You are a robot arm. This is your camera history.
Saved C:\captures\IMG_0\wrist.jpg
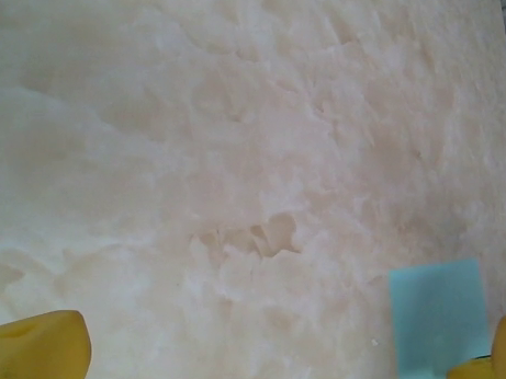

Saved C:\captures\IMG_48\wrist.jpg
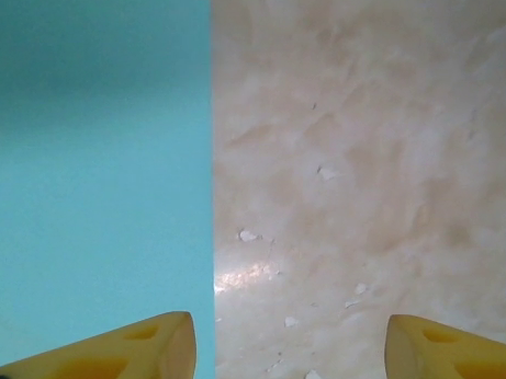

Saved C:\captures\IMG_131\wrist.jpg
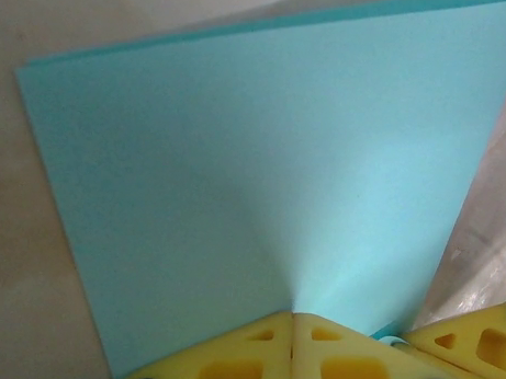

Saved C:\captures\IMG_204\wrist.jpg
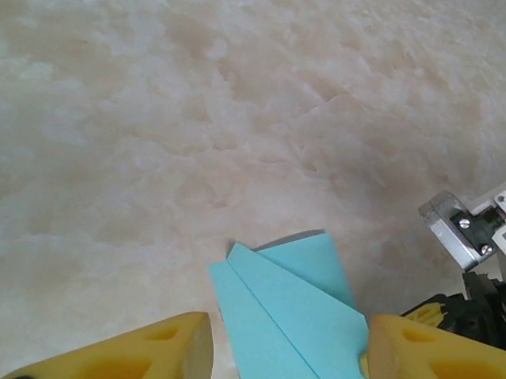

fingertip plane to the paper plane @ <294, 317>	14.8 cm.
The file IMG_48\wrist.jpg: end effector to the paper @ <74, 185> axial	7.2 cm.
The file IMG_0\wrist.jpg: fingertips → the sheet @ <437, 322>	35.6 cm.
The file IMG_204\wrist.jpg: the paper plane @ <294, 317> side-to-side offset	0.3 cm right.
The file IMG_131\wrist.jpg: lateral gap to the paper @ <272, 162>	0.3 cm left.
